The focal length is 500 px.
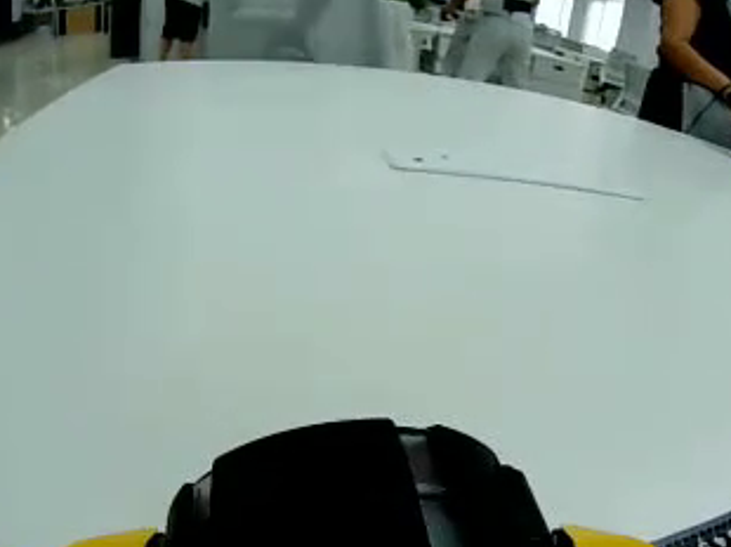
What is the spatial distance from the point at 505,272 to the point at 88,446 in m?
0.271

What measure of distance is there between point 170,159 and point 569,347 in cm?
38.4

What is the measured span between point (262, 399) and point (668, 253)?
393 millimetres

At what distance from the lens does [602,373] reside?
0.819 feet

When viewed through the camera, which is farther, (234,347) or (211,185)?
(211,185)

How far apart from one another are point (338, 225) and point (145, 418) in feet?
0.677

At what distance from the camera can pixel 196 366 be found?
0.221 meters

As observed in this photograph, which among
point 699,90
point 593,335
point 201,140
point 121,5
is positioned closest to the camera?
point 593,335

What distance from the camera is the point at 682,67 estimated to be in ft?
3.869

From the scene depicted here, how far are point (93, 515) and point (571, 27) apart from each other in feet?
24.218

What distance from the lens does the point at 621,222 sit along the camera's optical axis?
0.452 metres

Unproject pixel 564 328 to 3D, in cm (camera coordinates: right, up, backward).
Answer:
(12.0, -3.2, -28.3)

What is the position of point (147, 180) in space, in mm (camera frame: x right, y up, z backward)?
(-188, 82, -398)

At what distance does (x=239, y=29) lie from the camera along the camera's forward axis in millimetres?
1040

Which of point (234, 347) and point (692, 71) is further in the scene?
point (692, 71)

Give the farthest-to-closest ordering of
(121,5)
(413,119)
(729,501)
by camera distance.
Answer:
(121,5) → (413,119) → (729,501)

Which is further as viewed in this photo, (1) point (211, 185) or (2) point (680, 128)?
(2) point (680, 128)

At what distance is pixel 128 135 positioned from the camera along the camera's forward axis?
50.5cm

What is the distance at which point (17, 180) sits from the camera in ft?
1.280

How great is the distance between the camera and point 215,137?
0.506 meters

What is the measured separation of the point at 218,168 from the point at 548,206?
309 mm

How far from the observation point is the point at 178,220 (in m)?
0.342

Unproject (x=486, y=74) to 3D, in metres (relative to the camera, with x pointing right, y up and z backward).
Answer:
(0.648, 1.090, -2.506)
